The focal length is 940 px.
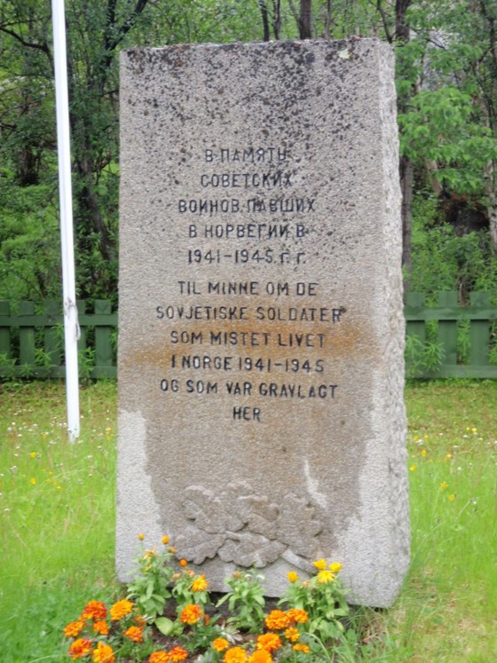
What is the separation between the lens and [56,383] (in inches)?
414

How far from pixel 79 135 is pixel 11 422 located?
12.8ft

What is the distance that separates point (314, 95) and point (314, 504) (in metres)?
1.55

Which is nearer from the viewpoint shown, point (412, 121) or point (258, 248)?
point (258, 248)

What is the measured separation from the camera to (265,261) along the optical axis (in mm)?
3629

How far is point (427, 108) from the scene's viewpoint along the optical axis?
8617 millimetres

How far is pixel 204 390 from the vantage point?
3752 millimetres

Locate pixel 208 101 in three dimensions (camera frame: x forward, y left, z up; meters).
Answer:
(3.70, 0.16, 0.90)

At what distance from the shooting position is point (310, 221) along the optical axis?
3.55 meters

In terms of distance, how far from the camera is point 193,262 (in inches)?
147

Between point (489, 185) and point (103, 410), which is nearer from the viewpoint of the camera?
point (103, 410)

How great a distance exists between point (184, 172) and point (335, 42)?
77 centimetres

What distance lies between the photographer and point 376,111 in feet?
11.3

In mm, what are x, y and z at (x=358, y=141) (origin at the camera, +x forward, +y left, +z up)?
(3469, -407, 699)

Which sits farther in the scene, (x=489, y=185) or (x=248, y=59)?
(x=489, y=185)

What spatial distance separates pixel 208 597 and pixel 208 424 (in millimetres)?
694

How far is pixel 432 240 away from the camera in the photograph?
12.3 metres

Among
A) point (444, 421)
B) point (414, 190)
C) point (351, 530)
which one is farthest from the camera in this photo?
point (414, 190)

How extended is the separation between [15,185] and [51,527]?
757 centimetres

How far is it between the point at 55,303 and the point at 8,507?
5788 millimetres

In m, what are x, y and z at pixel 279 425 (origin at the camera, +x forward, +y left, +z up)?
(3.64, -0.12, -0.36)

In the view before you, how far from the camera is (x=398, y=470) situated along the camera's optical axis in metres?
3.65

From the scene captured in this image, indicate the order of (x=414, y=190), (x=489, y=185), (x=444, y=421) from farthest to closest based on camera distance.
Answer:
1. (x=414, y=190)
2. (x=489, y=185)
3. (x=444, y=421)
